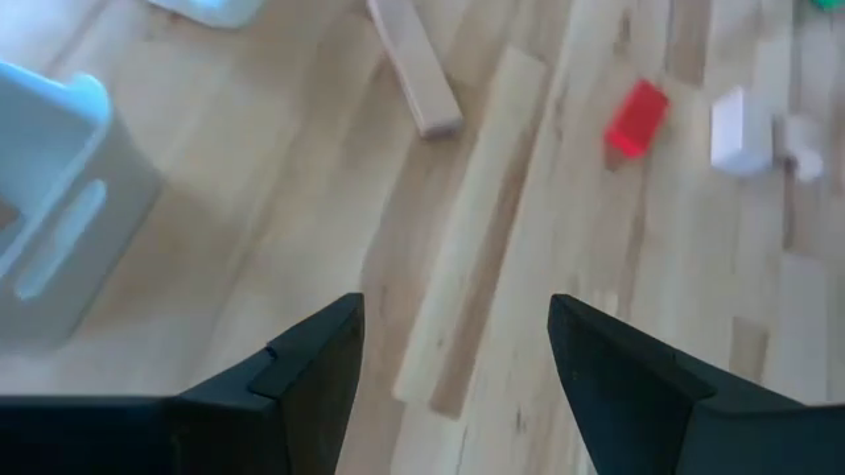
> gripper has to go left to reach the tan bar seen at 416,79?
Yes
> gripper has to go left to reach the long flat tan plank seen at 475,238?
No
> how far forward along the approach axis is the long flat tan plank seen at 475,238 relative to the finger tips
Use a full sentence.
The approach depth from the fingertips to the long flat tan plank seen at 475,238 is about 17.9 centimeters.
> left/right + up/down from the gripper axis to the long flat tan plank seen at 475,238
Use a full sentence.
In the tool frame, pointing the fingers straight at the long flat tan plank seen at 475,238 calls for a shift of 2.4 centimeters right and 4.2 centimeters down.
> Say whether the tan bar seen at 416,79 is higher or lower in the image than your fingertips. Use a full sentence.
In the image, the tan bar seen at 416,79 appears higher than the fingertips.
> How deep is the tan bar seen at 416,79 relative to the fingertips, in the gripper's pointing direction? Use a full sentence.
Moving straight along its axis, the tool tip reaches the level of the tan bar seen at 416,79 after 22.4 centimeters.
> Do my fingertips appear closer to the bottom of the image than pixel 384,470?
No.
